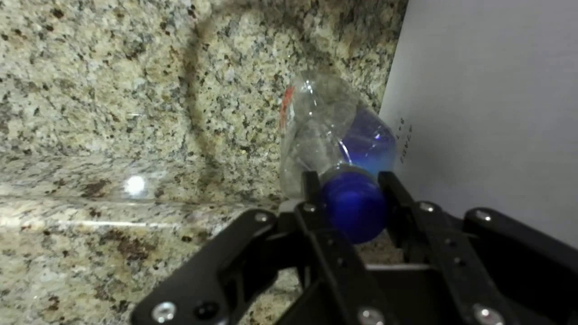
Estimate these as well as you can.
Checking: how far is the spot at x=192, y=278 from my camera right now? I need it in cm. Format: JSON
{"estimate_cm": 8.9}
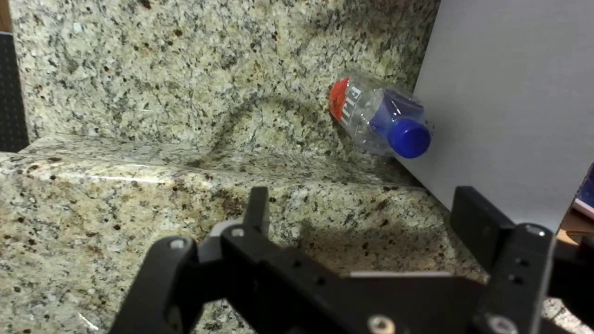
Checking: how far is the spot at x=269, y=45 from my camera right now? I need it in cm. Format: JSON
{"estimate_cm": 39.5}
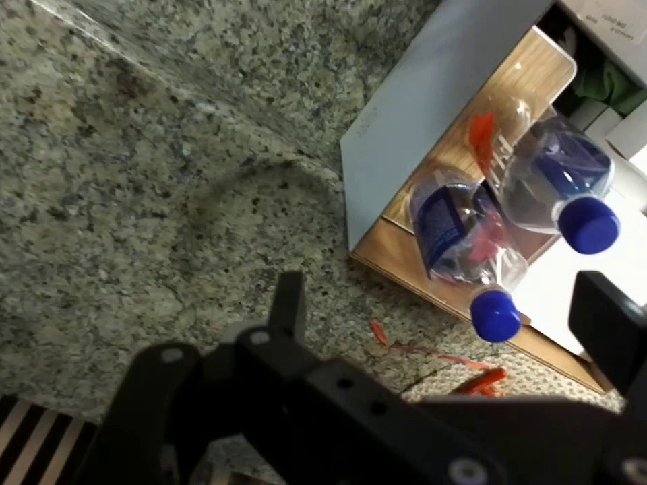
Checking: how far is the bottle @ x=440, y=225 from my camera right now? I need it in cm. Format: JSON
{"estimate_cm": 37.2}
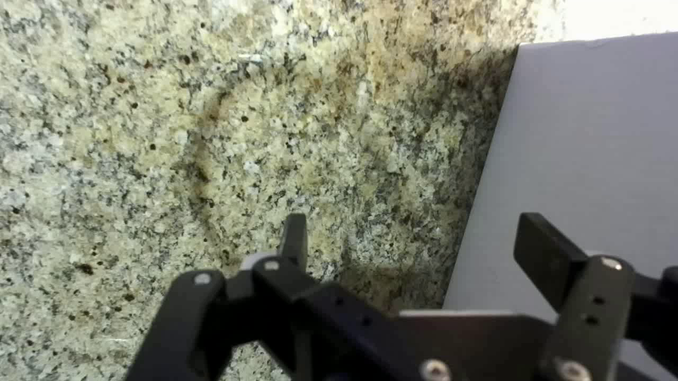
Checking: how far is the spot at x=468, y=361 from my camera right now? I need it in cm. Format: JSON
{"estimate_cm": 8.2}
